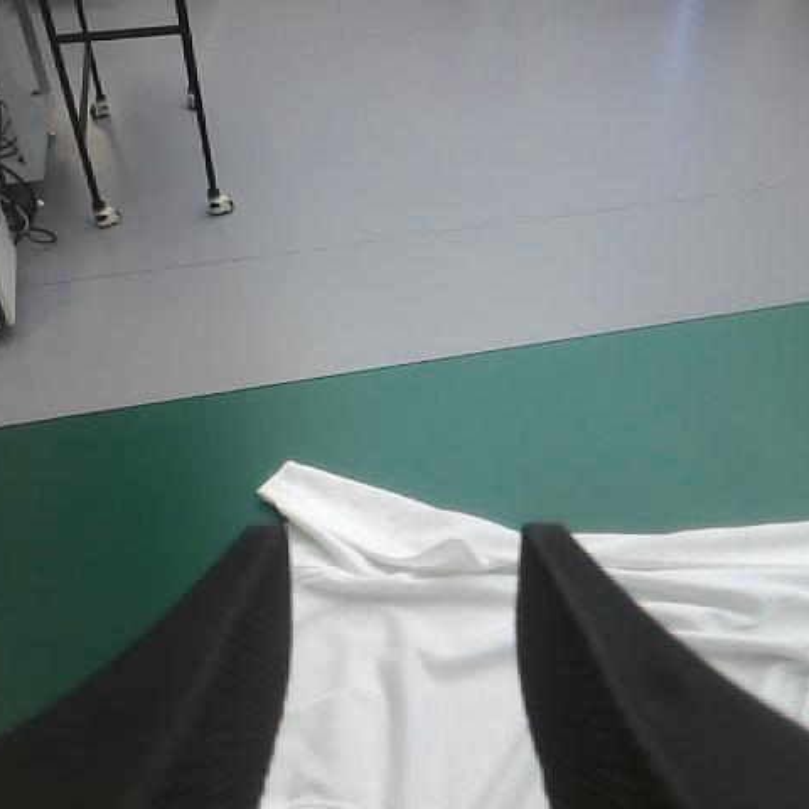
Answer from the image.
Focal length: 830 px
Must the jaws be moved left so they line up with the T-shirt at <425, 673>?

no

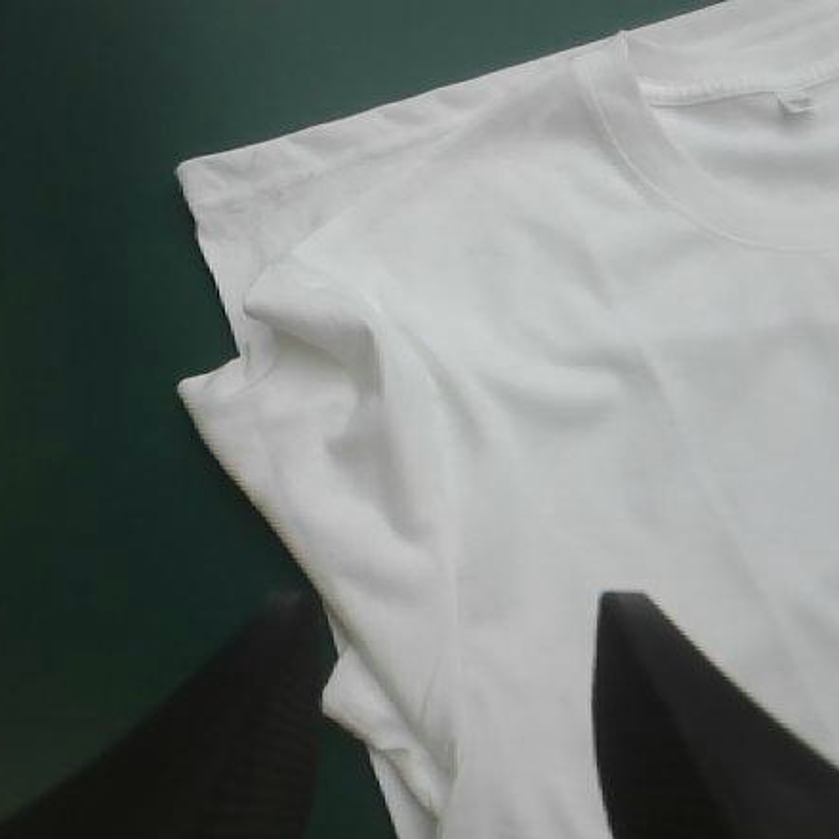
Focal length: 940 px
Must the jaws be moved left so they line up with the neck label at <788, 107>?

no

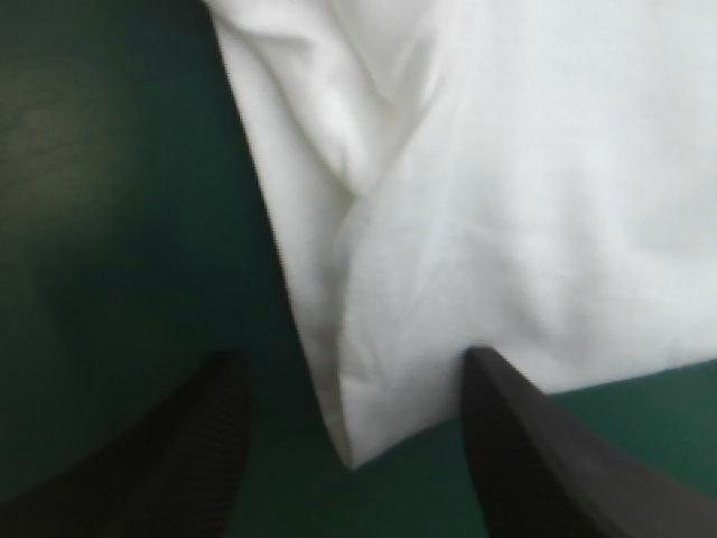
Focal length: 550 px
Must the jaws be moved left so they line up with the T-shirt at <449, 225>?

no

